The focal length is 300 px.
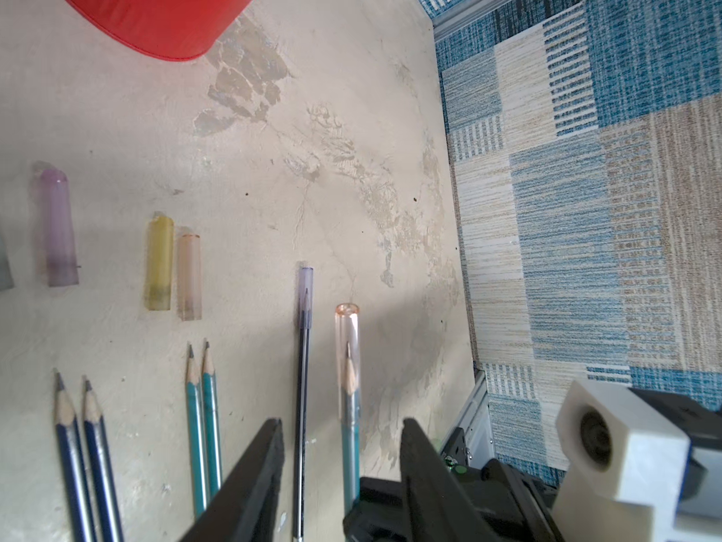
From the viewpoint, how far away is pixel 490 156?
0.640 meters

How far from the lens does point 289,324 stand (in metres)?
0.234

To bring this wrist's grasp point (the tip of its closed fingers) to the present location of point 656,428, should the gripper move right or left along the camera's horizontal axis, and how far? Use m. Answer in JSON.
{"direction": "right", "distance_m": 0.109}

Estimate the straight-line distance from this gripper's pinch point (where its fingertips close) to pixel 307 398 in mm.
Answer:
153

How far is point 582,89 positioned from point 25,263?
2.444 feet

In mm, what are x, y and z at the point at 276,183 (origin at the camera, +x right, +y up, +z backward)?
(-69, 66, -239)

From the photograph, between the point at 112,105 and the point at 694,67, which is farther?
the point at 694,67

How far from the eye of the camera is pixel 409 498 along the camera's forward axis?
0.091 meters

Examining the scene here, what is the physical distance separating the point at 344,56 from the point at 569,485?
0.398 meters

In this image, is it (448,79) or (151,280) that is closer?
(151,280)

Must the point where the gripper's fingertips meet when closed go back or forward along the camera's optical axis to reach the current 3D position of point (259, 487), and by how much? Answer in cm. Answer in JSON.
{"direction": "back", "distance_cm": 3.2}

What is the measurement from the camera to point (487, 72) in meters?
0.626

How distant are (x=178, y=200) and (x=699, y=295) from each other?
2.342 feet

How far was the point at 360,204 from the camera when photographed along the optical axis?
1.119 feet

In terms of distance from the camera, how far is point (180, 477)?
162mm

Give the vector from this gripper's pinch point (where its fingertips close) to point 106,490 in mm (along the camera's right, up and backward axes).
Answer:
(-110, -46, -37)

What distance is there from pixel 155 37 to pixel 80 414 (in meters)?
0.180

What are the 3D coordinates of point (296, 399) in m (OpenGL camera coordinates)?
(-0.050, -0.092, -0.233)

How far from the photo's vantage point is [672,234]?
1.666 feet

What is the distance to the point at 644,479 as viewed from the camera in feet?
0.372

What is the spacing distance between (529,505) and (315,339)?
0.168 m

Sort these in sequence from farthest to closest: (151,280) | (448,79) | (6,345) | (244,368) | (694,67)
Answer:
(448,79) → (694,67) → (244,368) → (151,280) → (6,345)

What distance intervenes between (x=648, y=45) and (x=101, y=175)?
74.5 cm

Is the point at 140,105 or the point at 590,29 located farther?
the point at 590,29

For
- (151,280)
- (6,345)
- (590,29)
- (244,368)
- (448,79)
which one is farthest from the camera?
(448,79)

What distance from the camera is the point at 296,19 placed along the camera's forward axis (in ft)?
0.916

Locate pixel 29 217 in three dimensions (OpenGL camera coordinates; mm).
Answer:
(-142, 21, -120)
